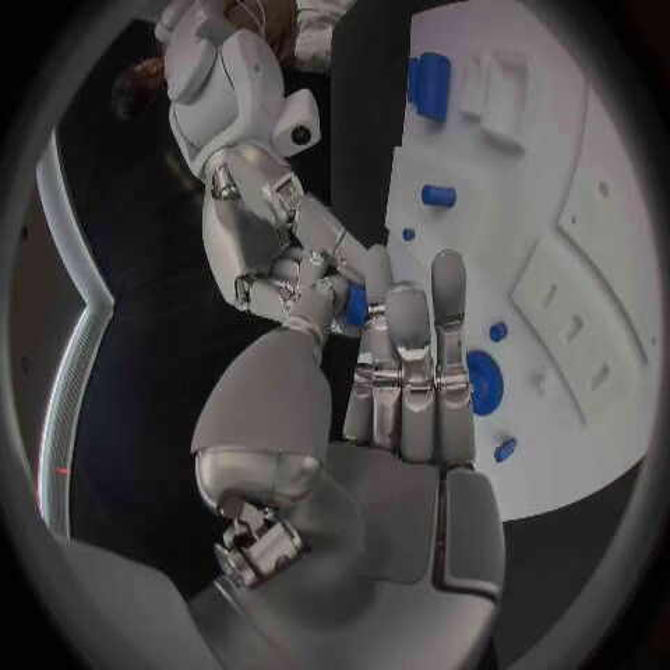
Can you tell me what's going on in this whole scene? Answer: A wide, round view looks along a grey and silver mechanical hand, with another robotic hand and arm just beyond it. To the right is a pale curved surface with several small parts and some recessed shapes. The area to the left is mostly dark, with a bright strip along its edge.
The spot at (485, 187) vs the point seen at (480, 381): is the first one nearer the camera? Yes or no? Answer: yes
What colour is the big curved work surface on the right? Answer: The work surface is white.
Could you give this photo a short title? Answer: Robot Hand at Work
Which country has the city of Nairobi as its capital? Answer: Kenya
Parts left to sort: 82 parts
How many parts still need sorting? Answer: 82 parts
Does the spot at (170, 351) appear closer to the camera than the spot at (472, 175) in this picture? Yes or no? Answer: no
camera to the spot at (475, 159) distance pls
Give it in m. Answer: 0.125 metres
